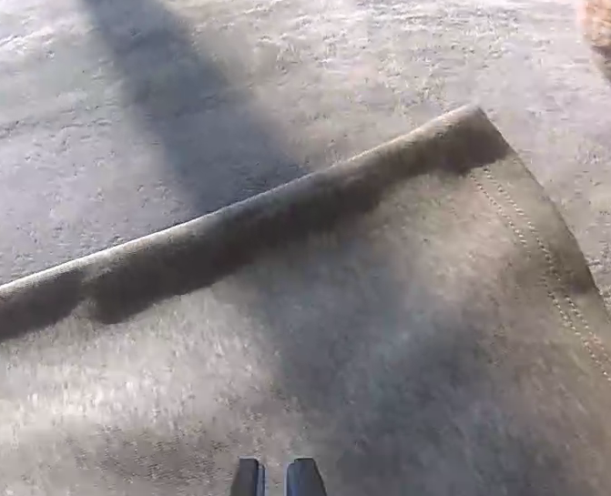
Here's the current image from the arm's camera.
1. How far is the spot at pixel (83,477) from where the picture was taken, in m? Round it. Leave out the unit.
0.20
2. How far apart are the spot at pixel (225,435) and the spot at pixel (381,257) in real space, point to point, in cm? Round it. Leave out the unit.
9
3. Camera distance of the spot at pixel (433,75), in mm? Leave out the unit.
397
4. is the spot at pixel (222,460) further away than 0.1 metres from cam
yep
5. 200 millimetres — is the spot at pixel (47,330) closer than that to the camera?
nope
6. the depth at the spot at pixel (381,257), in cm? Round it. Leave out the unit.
26
